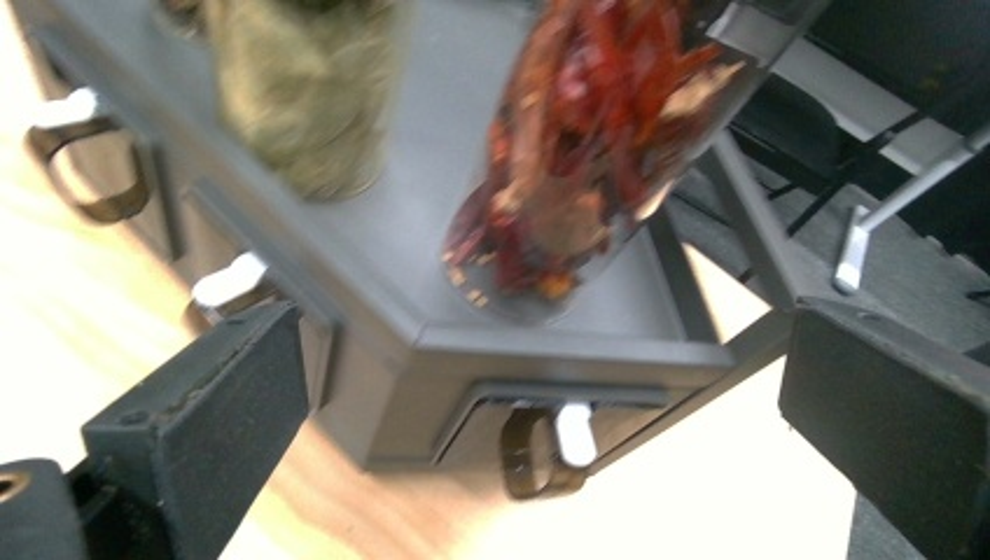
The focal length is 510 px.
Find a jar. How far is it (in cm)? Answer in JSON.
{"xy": [307, 59], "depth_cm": 16.5}
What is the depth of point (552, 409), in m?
0.198
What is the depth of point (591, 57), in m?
0.128
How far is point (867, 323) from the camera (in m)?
0.074
